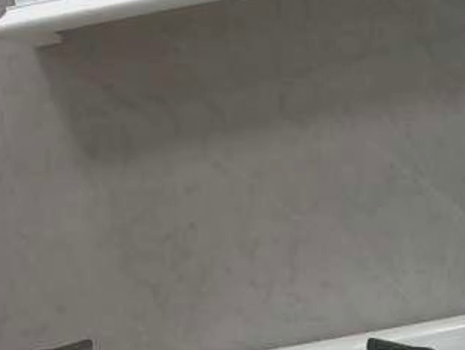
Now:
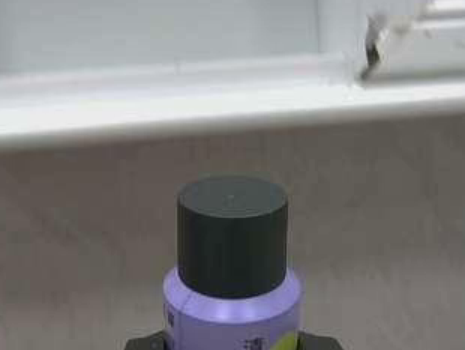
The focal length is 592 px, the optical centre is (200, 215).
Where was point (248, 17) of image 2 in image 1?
out of view
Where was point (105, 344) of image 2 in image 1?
[170, 192]
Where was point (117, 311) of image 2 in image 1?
[176, 161]
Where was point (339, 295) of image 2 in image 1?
[354, 134]
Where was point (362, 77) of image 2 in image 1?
out of view
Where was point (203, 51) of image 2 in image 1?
out of view
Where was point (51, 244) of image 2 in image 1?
[120, 111]
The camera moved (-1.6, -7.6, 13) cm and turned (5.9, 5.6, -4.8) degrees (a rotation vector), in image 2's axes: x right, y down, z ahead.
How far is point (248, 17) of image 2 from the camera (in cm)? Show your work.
Same point in image 1: out of view, so can't triangulate
Estimated depth ≈ 46.5 cm
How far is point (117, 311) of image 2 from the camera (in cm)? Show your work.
Same point in image 1: (176, 161)
Lens distortion: small
With the camera's turn undone = (176, 161) rotated by (-5.9, -5.6, 4.8) degrees = (120, 218)
Parallax in y = 218 - 311 = -93 px
Pixels from centre = 218 - 215 = 3 px
Depth = (focal length * move down - pixels from centre * move ahead) / parallax = (592 * (-7.6) - 3 * 13) / (-93) = (-4499.2 - 39) / (-93) = -4538.2 / (-93) = 48.8 cm
